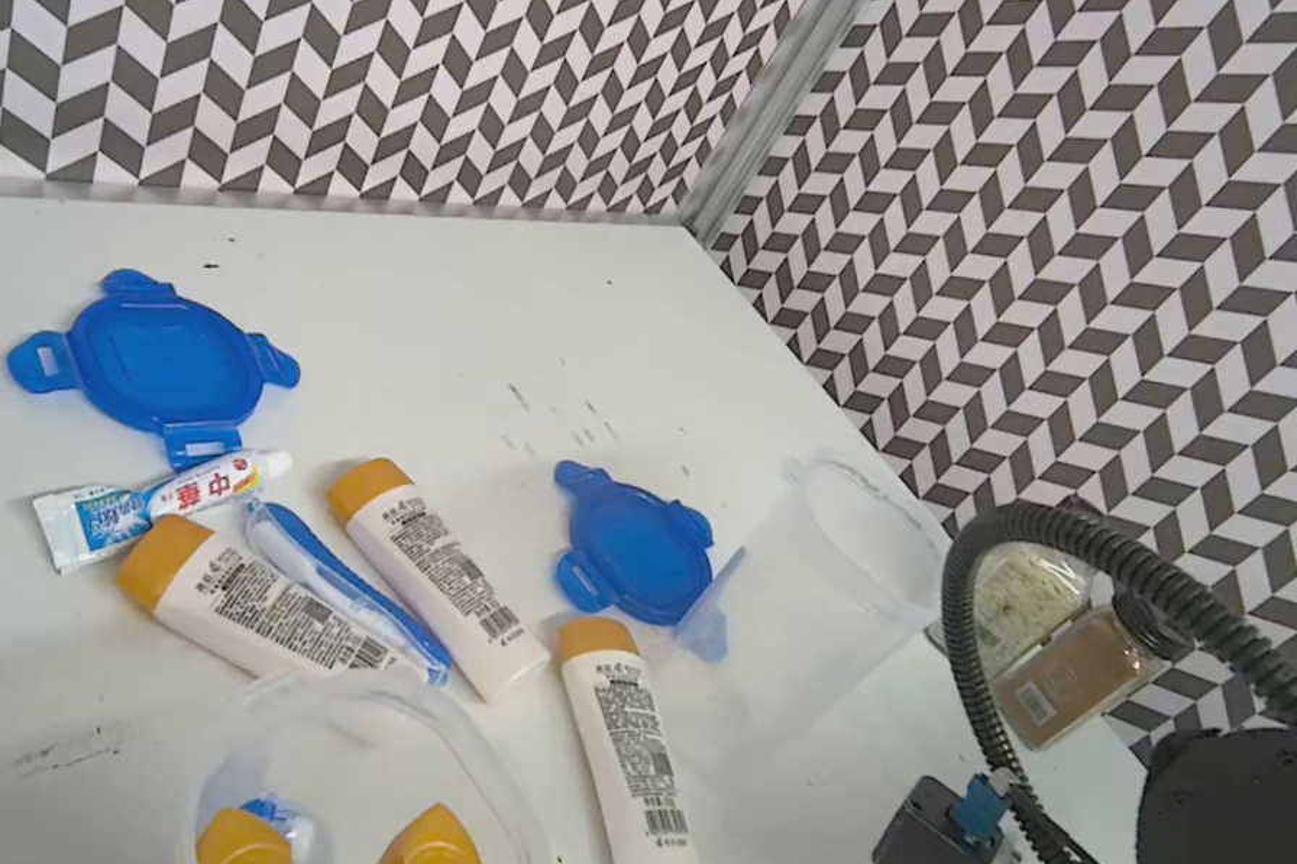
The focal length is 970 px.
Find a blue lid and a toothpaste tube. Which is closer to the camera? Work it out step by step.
Blue lid: at (165, 366), depth ≈ 45.1 cm
Toothpaste tube: at (97, 517), depth ≈ 38.1 cm
Comparison: 38.1 < 45.1
Answer: toothpaste tube
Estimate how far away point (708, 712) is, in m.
0.465
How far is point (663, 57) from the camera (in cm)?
75.0
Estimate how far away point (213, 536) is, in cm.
38.6
